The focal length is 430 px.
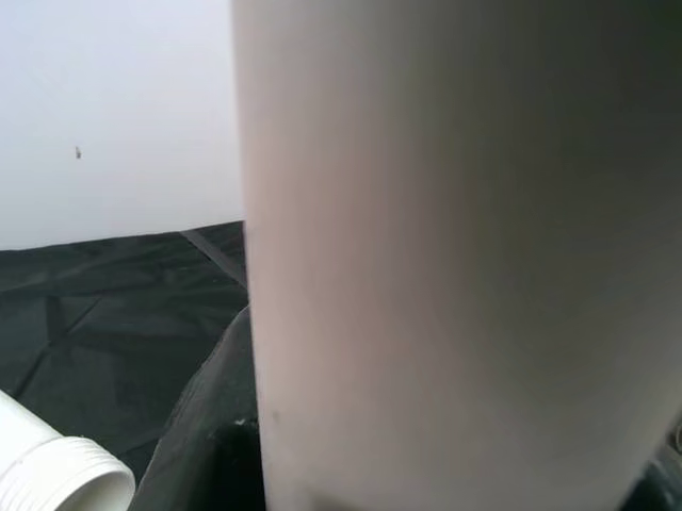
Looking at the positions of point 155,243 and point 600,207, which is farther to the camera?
point 155,243

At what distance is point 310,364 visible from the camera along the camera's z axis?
0.200ft

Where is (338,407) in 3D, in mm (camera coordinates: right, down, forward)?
(-1, 22, 60)

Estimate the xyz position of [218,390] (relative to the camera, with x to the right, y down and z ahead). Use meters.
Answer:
(-0.019, 0.021, 0.066)

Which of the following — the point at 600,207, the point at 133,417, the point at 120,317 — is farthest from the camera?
the point at 120,317

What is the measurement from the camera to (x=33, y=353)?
36.7 centimetres

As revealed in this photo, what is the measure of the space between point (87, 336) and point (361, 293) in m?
0.42

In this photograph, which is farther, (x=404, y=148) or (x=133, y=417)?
(x=133, y=417)

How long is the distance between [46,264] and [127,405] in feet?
0.78

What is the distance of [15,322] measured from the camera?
15.84 inches

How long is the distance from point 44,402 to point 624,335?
38.3 cm

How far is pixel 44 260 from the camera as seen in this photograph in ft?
1.55

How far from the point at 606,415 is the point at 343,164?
48mm

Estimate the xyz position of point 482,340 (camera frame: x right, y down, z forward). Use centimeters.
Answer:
(1.7, 1.1, 5.4)

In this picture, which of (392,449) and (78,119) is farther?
(78,119)

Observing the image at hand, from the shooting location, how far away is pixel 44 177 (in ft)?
1.51

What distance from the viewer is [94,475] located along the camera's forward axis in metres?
0.23

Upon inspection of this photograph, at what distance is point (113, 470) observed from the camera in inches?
9.13

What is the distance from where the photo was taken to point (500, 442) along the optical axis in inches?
2.32

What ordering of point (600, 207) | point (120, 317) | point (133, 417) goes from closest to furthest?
point (600, 207), point (133, 417), point (120, 317)

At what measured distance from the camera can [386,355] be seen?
5.7 centimetres

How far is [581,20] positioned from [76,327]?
0.47m

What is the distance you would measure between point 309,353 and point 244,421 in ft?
0.05
